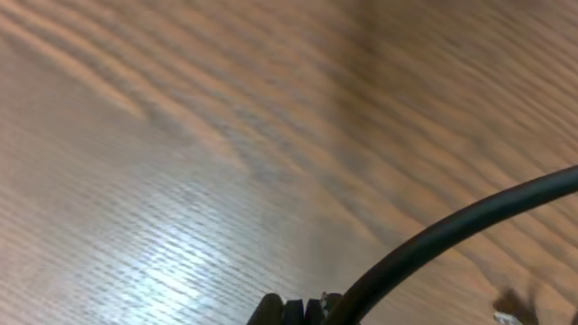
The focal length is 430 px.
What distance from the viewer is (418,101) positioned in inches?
8.64

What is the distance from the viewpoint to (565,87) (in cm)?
21.8

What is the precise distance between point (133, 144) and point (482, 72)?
0.182m

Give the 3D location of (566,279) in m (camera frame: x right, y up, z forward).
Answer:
(0.151, -0.063, 0.228)

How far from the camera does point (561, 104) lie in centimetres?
21.9

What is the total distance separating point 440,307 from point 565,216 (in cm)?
8.2

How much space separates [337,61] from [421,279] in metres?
0.123

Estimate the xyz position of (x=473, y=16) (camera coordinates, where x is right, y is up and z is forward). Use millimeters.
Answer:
(93, 74, 215)

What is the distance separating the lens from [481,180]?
0.223 m

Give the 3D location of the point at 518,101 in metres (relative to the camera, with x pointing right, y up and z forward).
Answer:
(0.119, 0.031, 0.219)

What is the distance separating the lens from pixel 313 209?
8.88 inches

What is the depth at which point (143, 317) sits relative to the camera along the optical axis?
0.764 ft

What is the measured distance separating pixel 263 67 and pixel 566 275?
19.7 centimetres

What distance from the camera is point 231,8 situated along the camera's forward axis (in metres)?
0.216

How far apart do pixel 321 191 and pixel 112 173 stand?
0.354 feet

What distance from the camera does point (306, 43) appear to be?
217 mm

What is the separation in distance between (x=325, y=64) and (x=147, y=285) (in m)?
0.149

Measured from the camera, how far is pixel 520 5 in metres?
0.214
